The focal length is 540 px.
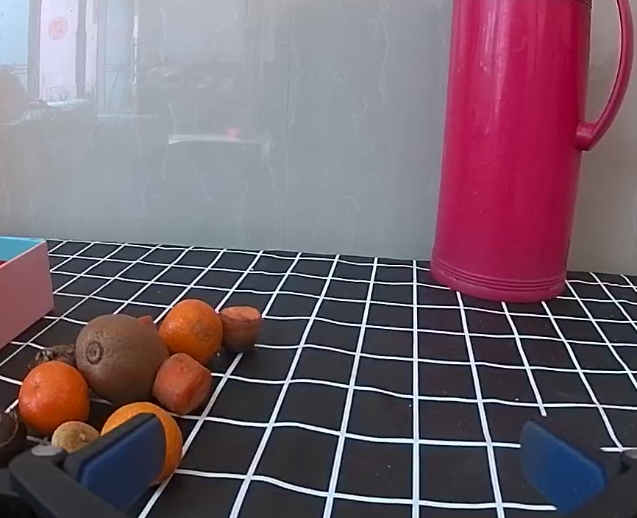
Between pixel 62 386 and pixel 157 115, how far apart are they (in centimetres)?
39.4

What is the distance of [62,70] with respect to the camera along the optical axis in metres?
0.564

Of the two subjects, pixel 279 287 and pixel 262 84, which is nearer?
pixel 279 287

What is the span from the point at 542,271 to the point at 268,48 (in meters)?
0.342

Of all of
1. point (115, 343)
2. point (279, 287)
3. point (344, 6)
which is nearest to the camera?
point (115, 343)

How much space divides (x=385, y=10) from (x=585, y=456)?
500 millimetres

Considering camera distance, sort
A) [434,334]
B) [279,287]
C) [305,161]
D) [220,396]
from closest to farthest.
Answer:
[220,396], [434,334], [279,287], [305,161]

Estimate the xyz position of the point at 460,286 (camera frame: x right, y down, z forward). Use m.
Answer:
(0.121, 0.023, 0.457)

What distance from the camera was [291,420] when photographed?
0.277m

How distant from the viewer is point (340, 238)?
1.882 feet

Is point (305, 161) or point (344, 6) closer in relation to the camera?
point (344, 6)

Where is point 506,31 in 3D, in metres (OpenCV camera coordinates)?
(0.147, -0.184, 0.394)

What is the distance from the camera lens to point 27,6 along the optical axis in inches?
21.55

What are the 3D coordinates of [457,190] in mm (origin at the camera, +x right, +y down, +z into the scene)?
(118, -60, 457)

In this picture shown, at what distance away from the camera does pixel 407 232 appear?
1.840 ft

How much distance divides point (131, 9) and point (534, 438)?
58.5cm

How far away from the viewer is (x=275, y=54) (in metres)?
0.531

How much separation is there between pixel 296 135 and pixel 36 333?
320 millimetres

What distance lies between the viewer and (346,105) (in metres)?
0.535

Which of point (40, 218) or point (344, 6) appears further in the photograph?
point (40, 218)

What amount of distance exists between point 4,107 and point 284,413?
0.557 m

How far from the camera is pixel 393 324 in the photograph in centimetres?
39.4

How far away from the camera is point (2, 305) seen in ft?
1.077
